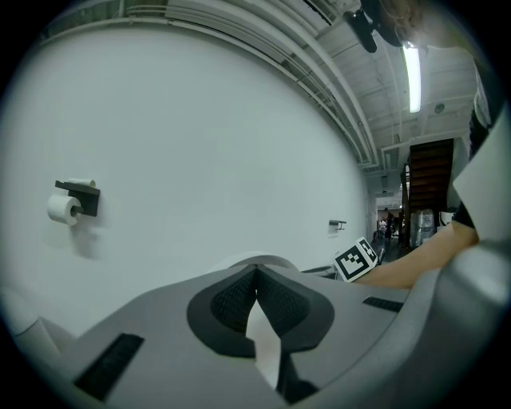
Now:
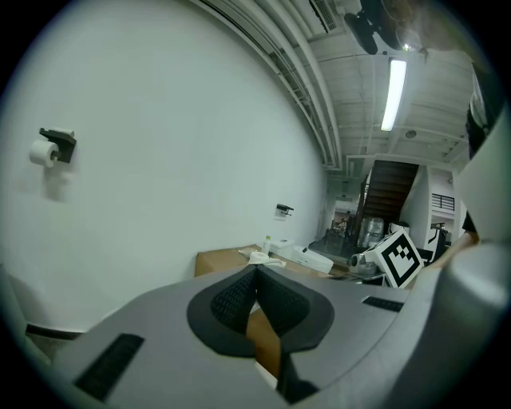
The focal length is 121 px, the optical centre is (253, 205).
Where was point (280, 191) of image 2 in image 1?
[329, 205]
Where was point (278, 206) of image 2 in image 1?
[330, 223]
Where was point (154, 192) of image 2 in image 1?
[205, 238]
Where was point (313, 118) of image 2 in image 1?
[340, 118]
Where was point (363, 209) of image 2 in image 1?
[409, 203]
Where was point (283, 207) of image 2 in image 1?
[336, 222]
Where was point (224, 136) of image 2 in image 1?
[268, 159]
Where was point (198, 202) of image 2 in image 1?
[254, 239]
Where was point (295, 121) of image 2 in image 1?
[324, 126]
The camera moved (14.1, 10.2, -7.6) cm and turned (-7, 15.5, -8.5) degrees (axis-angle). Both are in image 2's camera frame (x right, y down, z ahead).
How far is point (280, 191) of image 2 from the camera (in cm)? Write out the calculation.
In image 1: (329, 205)
Lens distortion: too large to triangulate
Depth ≈ 133.7 cm
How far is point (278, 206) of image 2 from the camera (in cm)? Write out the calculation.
In image 1: (330, 223)
Lens distortion: too large to triangulate
Depth ≈ 132.3 cm
